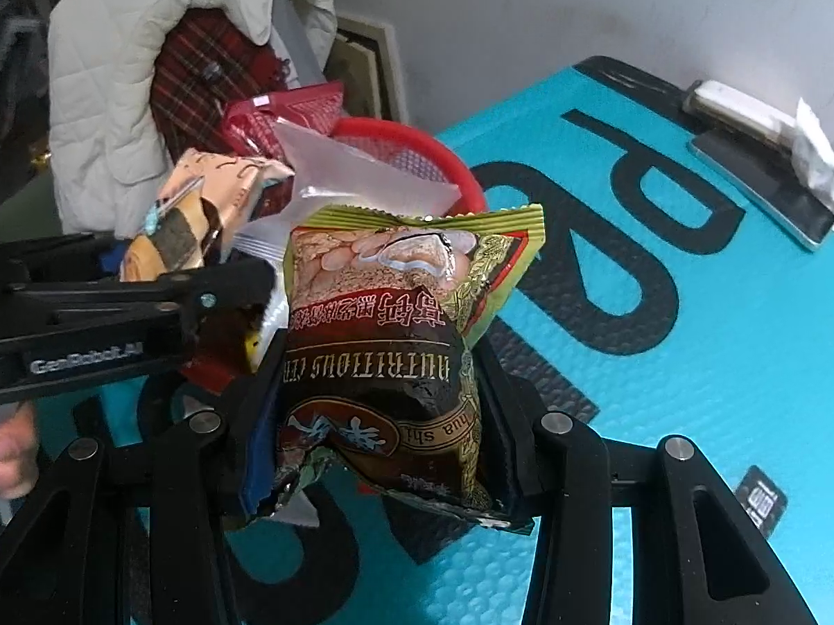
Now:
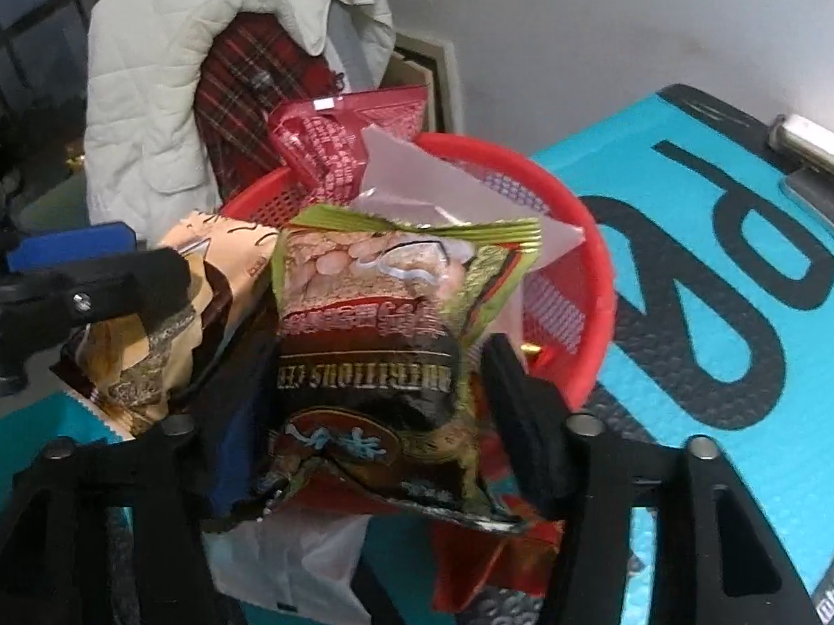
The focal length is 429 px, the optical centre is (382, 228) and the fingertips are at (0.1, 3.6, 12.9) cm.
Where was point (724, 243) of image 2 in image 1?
[620, 197]
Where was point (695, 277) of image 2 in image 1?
[590, 226]
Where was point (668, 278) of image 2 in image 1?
[563, 228]
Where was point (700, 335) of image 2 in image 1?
[591, 275]
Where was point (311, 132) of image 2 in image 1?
[255, 126]
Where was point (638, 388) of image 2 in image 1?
[531, 320]
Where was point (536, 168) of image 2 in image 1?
[438, 145]
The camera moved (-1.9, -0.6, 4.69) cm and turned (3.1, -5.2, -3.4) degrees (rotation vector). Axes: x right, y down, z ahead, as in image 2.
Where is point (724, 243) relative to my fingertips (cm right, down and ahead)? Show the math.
Same point in image 1: (620, 197)
Lens distortion: too large to triangulate
Estimated depth ~ 19.5 cm
Right of the camera ~ 20.4 cm
Down from the camera ~ 0.9 cm
Offset = (right, down, depth) - fingertips = (20.4, 0.9, 19.5) - (0.1, 3.6, 12.9) = (20.3, -2.7, 6.6) cm
If I closed now, would that point be between the fingertips? no
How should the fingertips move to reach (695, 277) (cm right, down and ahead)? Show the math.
Same point in image 1: (590, 226)
Lens distortion: too large to triangulate
Estimated depth ~ 18.5 cm
Right of the camera ~ 16.9 cm
Down from the camera ~ 2.6 cm
Offset = (right, down, depth) - fingertips = (16.9, 2.6, 18.5) - (0.1, 3.6, 12.9) = (16.8, -1.0, 5.6) cm
If I closed now, would that point be between the fingertips? no
